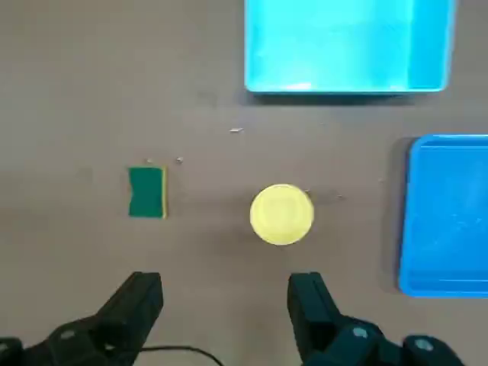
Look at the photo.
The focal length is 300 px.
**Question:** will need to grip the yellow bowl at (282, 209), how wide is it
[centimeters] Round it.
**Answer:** Approximately 12 cm.

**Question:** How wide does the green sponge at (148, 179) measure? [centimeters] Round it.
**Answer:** Approximately 7 cm.

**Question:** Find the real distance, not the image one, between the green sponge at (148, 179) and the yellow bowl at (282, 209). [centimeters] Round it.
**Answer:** Approximately 28 cm.

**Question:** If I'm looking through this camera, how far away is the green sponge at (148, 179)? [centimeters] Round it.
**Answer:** Approximately 60 cm.

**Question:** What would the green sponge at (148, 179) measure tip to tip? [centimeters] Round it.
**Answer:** Approximately 10 cm.

